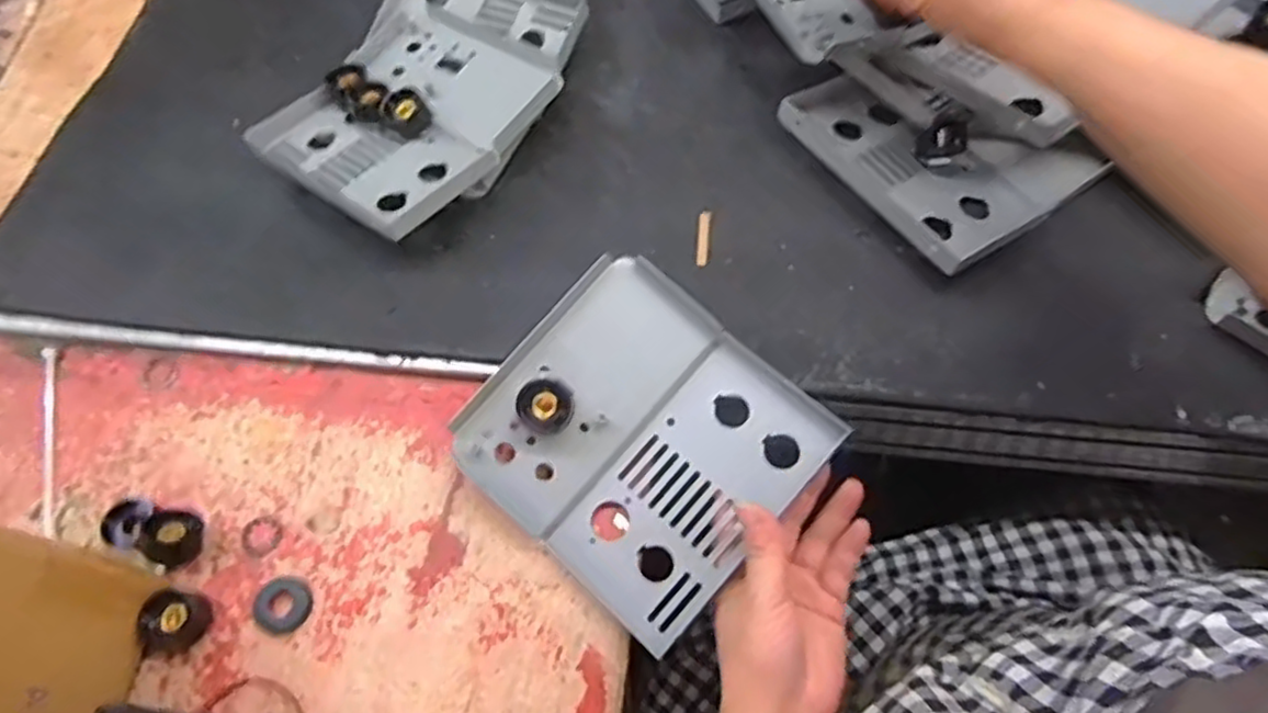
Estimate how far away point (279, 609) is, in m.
0.41
